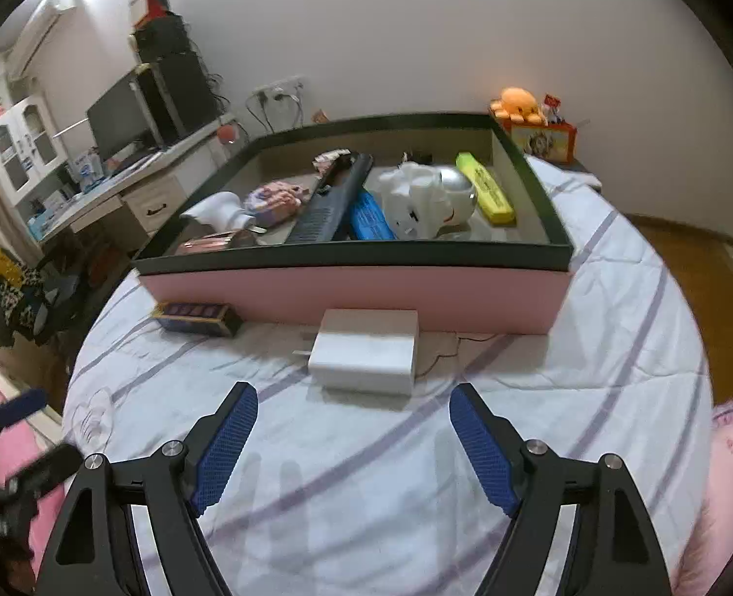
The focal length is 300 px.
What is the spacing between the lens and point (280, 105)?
107.5 cm

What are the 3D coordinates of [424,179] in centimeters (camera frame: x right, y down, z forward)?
(3.5, -7.0, 16.5)

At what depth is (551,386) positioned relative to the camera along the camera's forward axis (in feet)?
0.41

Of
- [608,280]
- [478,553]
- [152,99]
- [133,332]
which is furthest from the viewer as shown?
[152,99]

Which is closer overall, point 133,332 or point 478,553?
point 478,553

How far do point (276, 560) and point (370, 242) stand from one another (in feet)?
0.48

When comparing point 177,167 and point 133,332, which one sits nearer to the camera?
point 133,332

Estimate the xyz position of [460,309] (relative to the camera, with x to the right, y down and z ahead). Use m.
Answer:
(0.046, 0.006, 0.145)

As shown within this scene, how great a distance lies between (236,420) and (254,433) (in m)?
0.06

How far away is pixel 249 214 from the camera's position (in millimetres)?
246

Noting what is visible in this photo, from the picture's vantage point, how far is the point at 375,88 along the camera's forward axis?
3.313 ft

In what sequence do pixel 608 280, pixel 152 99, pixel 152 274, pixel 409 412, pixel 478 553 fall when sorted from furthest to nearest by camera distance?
pixel 152 99 > pixel 152 274 > pixel 608 280 > pixel 409 412 > pixel 478 553

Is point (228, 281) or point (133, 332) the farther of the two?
point (133, 332)

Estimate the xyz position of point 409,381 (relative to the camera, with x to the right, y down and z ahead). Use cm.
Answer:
(2.0, 3.7, 13.1)

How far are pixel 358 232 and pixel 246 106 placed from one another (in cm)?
130.3

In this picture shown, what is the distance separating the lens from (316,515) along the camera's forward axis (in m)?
0.10

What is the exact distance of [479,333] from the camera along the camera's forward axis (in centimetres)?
15.5

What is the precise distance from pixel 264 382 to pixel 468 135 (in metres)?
0.30

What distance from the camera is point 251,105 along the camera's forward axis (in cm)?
107.3

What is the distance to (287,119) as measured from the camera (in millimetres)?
1123

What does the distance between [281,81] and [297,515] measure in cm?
138.7

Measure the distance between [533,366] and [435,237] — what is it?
0.10m

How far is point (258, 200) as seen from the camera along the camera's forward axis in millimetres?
256
